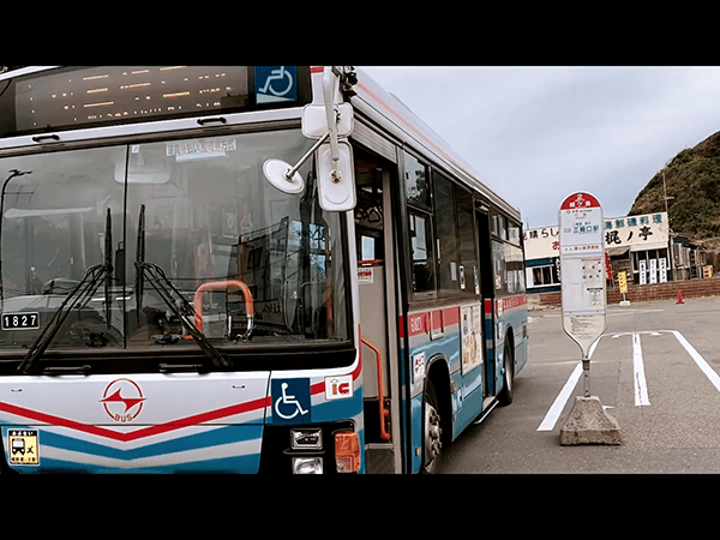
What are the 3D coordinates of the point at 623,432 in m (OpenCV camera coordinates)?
(2.79, 1.73, 8.30)

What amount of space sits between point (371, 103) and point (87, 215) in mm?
1884

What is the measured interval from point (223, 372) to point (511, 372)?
24.2ft

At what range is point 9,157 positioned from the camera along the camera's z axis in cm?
448

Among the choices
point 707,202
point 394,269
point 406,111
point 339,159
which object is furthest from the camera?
point 707,202

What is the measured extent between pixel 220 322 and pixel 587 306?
16.4 ft

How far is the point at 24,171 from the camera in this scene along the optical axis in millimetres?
4424

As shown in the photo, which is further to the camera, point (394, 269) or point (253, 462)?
point (394, 269)

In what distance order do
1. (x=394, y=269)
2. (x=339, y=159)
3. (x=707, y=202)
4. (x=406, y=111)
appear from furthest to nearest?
1. (x=707, y=202)
2. (x=406, y=111)
3. (x=394, y=269)
4. (x=339, y=159)

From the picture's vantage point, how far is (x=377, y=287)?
5099mm

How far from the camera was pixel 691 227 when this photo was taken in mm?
65824

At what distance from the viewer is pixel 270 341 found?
4043 mm

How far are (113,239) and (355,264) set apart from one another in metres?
1.31

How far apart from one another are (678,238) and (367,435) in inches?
2154

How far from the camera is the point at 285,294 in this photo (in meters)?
4.06

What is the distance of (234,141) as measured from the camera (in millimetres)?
4185

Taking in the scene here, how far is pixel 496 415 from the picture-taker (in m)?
9.96

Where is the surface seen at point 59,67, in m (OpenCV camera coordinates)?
(-1.76, -1.19, 4.56)

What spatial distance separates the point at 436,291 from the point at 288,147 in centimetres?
230

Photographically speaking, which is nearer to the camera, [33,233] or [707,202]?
[33,233]

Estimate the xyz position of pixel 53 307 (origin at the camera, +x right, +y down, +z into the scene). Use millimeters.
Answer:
(-1659, 205, 4204)

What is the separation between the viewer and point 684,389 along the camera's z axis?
1100 centimetres

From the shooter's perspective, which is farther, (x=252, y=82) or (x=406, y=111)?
(x=406, y=111)
